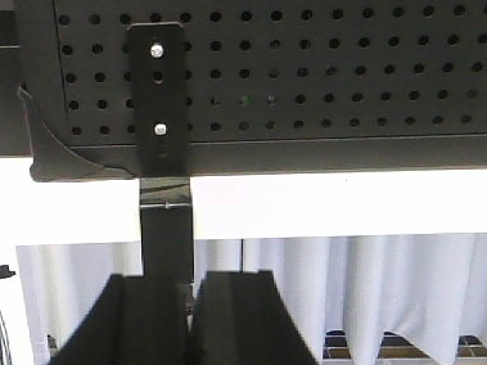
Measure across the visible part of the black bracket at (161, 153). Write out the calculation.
Physical span: about 2.8 cm
Endpoints: (139, 155), (187, 152)
Apparent span = sqrt((187 - 139)^2 + (155 - 152)^2) = 48 px
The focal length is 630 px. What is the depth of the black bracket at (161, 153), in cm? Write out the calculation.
Distance from the camera = focal length * physical span / apparent span = 630 * 2.8 / 48 = 36.8 cm
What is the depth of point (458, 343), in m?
1.328
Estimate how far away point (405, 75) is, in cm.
35.0
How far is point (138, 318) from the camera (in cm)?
9.8
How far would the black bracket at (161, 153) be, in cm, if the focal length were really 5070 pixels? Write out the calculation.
Distance from the camera = focal length * physical span / apparent span = 5070 * 2.8 / 48 = 295.8 cm
